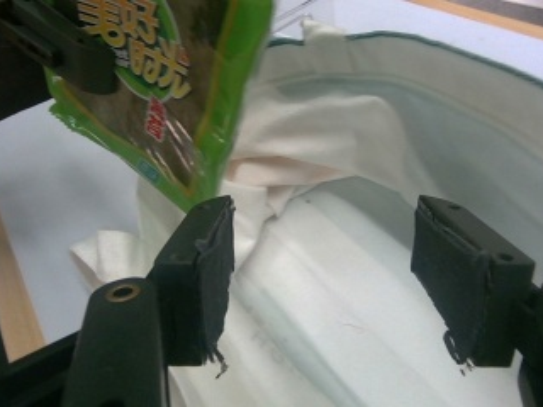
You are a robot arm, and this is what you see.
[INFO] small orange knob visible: no
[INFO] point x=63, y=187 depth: 347mm
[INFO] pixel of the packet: x=163, y=77
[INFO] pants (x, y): not in this picture
